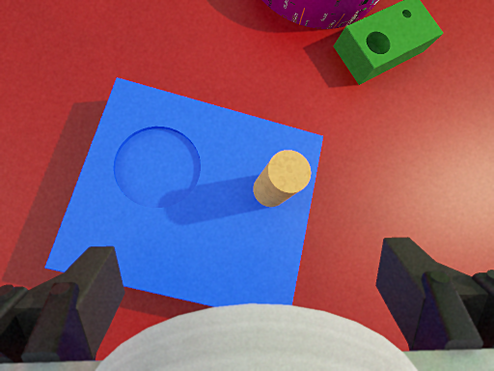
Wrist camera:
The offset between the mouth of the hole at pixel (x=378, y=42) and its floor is 1.3 centimeters.
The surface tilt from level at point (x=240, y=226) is 0 degrees.
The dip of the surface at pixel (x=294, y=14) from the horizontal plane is 84 degrees.
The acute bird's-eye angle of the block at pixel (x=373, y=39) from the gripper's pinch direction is 29 degrees.
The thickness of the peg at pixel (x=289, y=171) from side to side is 2.1 centimeters.
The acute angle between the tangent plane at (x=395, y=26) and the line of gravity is 90 degrees.
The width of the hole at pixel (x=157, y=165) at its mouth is 4.9 centimeters.
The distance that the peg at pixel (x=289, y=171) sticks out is 4.3 centimeters.
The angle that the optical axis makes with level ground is 75 degrees.
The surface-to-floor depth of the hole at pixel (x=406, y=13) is 0.4 centimeters.
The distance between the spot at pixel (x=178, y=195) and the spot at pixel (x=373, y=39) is 18.9 centimeters.
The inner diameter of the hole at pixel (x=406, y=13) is 0.7 centimeters.
